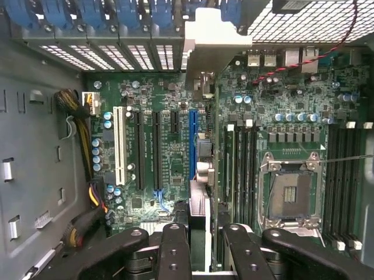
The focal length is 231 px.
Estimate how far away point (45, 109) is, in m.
0.181
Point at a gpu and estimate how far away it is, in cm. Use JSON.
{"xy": [199, 201], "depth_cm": 13.4}
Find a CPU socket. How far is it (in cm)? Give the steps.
Location: (291, 195)
Endpoints: (258, 191), (320, 191)
Size in the image = 320 - 258 = 62 px
Real size ≈ 7.7 cm
Distance = focal length * real size / size in the image = 231 * 7.7 / 62 = 28.7 cm
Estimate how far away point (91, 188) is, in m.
0.234
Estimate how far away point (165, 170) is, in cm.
26.4
